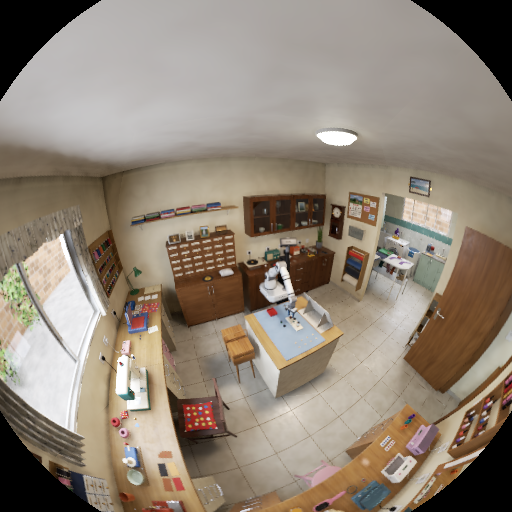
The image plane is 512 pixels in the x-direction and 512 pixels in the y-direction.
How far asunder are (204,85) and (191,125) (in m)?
0.501

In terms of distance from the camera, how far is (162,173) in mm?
2135

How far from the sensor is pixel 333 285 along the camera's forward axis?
3779 mm

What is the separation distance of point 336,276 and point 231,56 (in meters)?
3.994

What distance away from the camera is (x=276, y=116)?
780mm

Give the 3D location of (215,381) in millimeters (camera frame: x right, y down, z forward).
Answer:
(-315, 976, 1142)

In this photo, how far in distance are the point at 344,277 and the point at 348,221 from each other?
1.095 meters

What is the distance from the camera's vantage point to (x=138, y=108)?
43.7 cm

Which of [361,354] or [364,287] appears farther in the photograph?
[364,287]

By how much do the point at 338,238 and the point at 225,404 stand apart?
130.07 inches

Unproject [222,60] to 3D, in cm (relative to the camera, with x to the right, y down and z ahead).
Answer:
(-9.0, -52.8, 27.2)

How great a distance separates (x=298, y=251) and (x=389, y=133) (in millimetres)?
2794

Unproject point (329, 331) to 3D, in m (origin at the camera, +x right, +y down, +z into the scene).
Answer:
(0.767, 0.788, 1.662)

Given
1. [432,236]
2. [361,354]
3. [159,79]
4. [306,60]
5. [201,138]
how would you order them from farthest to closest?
1. [432,236]
2. [361,354]
3. [201,138]
4. [159,79]
5. [306,60]

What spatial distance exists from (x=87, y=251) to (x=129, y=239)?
1.050m

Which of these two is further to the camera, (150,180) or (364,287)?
(364,287)

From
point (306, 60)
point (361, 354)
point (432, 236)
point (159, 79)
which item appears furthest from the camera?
point (432, 236)

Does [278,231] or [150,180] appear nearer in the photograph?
[150,180]

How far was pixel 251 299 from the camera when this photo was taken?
299.2 cm

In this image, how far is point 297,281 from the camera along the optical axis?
3.310 meters

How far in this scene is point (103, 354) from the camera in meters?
1.120

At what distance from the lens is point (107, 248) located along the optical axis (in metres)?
1.759

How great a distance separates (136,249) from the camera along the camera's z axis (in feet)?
7.710
